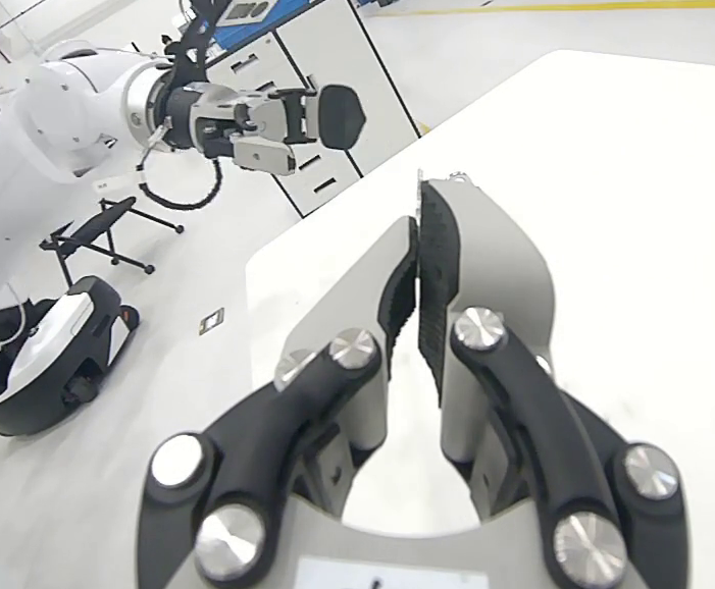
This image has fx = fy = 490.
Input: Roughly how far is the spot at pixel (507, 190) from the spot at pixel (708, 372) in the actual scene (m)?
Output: 0.286 m
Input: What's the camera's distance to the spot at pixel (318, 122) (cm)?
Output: 37.5 cm
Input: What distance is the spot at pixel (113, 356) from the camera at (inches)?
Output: 103.8 in
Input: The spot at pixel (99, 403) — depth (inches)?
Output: 94.9 in
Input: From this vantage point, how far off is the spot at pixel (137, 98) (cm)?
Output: 38.5 cm
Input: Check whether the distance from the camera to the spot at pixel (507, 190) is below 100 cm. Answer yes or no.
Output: Yes
